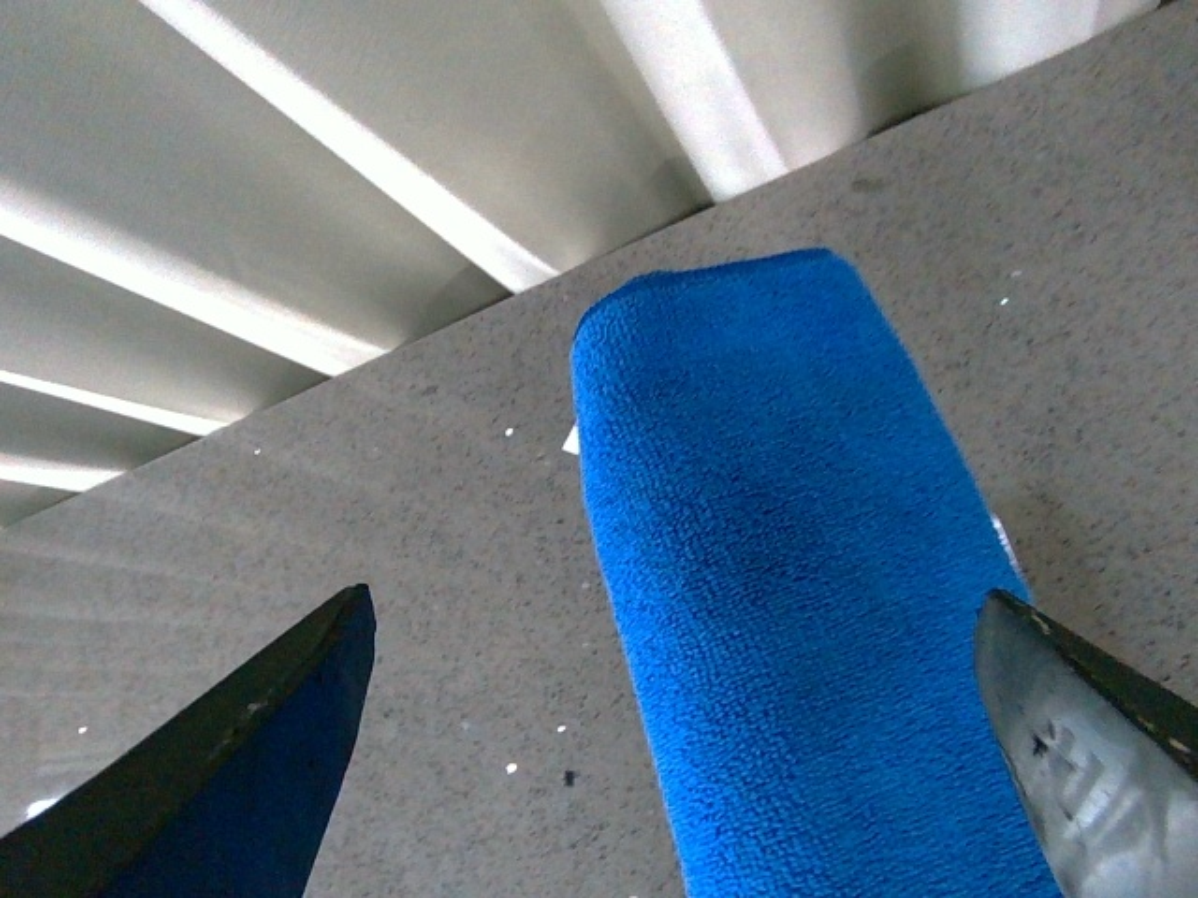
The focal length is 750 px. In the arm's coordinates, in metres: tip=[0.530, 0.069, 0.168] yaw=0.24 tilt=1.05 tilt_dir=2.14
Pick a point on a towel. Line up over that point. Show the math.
Towel: pixel (787, 582)
Spot straight below the gripper: (824, 700)
Gap right in the image: about -0.006 m
Gap up in the image: about 0.029 m
Image right, in the arm's axes = (cos(yaw), sin(yaw)) = (cos(0.24), sin(0.24)) = (0.971, 0.238)
Image up, in the arm's axes = (-sin(yaw), cos(yaw)) = (-0.238, 0.971)
Move = gap right * image right + gap up * image up = -0.006 * (0.971, 0.238) + 0.029 * (-0.238, 0.971) = (-0.013, 0.027) m
Target = tip + move = (0.530, 0.069) + (-0.013, 0.027) = (0.517, 0.096) m
Distance to move = sqrt((-0.013)^2 + 0.027^2) = 0.030 m
Lined up already (within 0.02 m)? 0.030 >= 0.02, so no
